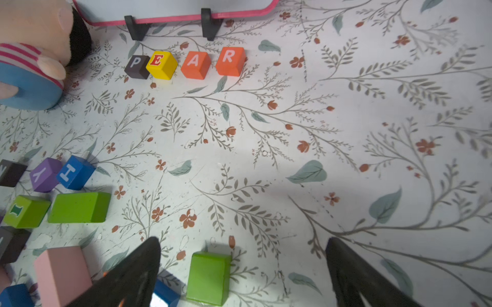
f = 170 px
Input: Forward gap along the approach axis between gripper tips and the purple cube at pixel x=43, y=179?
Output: 0.110 m.
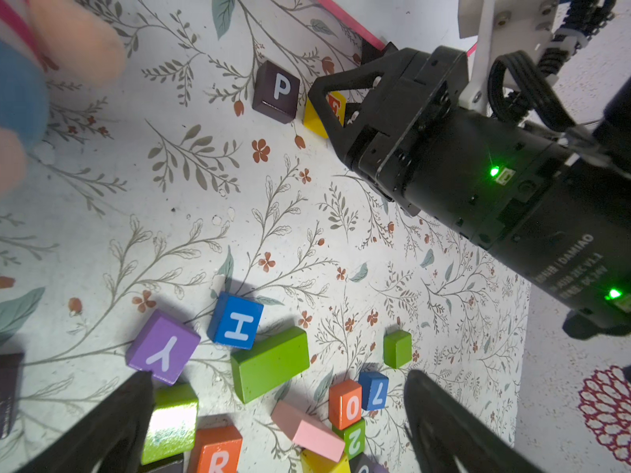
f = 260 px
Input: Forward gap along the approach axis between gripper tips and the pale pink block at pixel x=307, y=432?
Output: 0.048 m.
